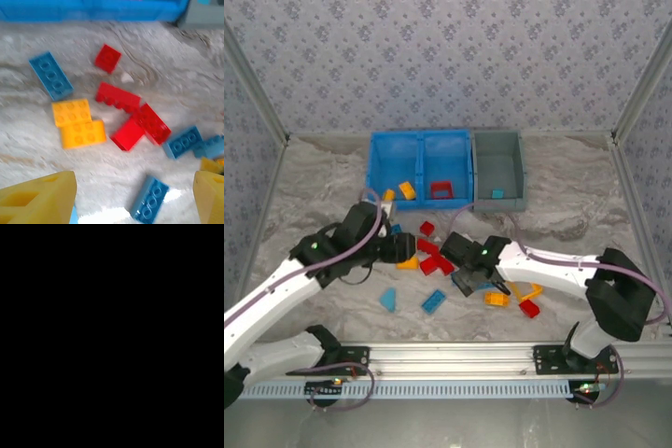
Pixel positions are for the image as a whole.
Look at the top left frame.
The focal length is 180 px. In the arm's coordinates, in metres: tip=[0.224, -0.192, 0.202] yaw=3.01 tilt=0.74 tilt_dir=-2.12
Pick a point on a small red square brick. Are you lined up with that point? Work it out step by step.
Small red square brick: pixel (107, 58)
Spot straight below the gripper: (90, 162)
Offset right in the picture ~ 0.016 m
Offset up in the picture ~ 0.155 m
Picture right, in the arm's axes = (cos(yaw), sin(yaw)) = (cos(3.01), sin(3.01)) = (-0.991, 0.131)
Picture up, in the arm's axes = (-sin(yaw), cos(yaw)) = (-0.131, -0.991)
Move = offset right * picture right + offset up * picture up = 0.016 * (-0.991, 0.131) + 0.155 * (-0.131, -0.991) = (-0.036, -0.152) m
Goal = tip + move = (0.224, -0.192) + (-0.036, -0.152) = (0.188, -0.344) m
Distance to move = sqrt((-0.036)**2 + (-0.152)**2) = 0.156 m
Lined up (within 0.02 m)? 0.156 >= 0.02, so no
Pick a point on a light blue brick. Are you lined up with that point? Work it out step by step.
Light blue brick: pixel (149, 198)
Spot straight below the gripper: (90, 162)
Offset right in the picture ~ 0.083 m
Offset up in the picture ~ -0.051 m
Picture right, in the arm's axes = (cos(yaw), sin(yaw)) = (cos(3.01), sin(3.01)) = (-0.991, 0.131)
Picture up, in the arm's axes = (-sin(yaw), cos(yaw)) = (-0.131, -0.991)
Move = offset right * picture right + offset up * picture up = 0.083 * (-0.991, 0.131) + (-0.051) * (-0.131, -0.991) = (-0.076, 0.061) m
Goal = tip + move = (0.224, -0.192) + (-0.076, 0.061) = (0.148, -0.131) m
Distance to move = sqrt((-0.076)**2 + 0.061**2) = 0.097 m
Lined up (within 0.02 m)? 0.097 >= 0.02, so no
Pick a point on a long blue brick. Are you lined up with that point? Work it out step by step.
Long blue brick: pixel (51, 81)
Spot straight below the gripper: (90, 162)
Offset right in the picture ~ -0.061 m
Offset up in the picture ~ 0.107 m
Picture right, in the arm's axes = (cos(yaw), sin(yaw)) = (cos(3.01), sin(3.01)) = (-0.991, 0.131)
Picture up, in the arm's axes = (-sin(yaw), cos(yaw)) = (-0.131, -0.991)
Move = offset right * picture right + offset up * picture up = -0.061 * (-0.991, 0.131) + 0.107 * (-0.131, -0.991) = (0.046, -0.114) m
Goal = tip + move = (0.224, -0.192) + (0.046, -0.114) = (0.270, -0.306) m
Distance to move = sqrt(0.046**2 + (-0.114)**2) = 0.123 m
Lined up (within 0.02 m)? 0.123 >= 0.02, so no
